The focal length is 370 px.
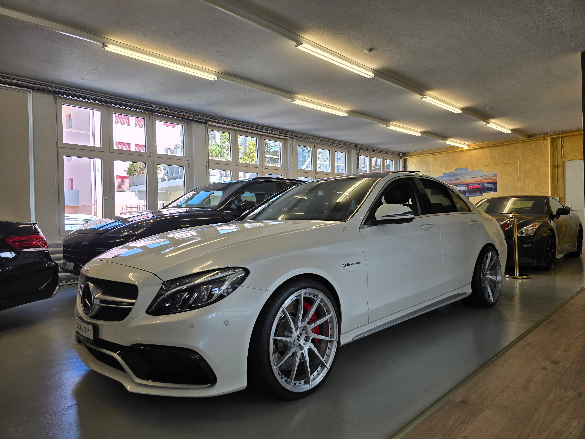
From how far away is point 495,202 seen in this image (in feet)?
22.0

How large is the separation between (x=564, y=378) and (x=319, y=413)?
149 centimetres

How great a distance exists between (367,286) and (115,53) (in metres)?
5.67

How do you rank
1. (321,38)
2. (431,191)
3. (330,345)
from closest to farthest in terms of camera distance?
1. (330,345)
2. (431,191)
3. (321,38)

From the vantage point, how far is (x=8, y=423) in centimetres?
179

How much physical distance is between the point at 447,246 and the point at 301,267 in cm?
166

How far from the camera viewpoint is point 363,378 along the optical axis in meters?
2.21

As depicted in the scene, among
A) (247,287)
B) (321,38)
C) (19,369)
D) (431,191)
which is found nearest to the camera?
(247,287)

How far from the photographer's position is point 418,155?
17.1 metres

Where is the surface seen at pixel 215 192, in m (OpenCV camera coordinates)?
(-1.18, -0.42, 5.61)

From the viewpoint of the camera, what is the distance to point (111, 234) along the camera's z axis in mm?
4297

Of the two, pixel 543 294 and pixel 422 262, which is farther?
pixel 543 294

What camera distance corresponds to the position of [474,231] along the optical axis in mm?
3414

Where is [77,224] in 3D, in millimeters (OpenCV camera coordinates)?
(-4518, 100, 7730)

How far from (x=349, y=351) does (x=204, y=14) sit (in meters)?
4.42

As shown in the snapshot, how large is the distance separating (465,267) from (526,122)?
1060 cm

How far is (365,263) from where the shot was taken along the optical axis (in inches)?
89.3

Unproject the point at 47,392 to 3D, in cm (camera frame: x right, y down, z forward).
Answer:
(-142, 100, 212)

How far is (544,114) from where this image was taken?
10.5 meters

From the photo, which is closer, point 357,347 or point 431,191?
point 357,347

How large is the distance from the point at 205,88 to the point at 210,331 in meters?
6.96

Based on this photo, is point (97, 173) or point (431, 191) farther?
point (97, 173)

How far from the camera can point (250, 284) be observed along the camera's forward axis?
173 cm
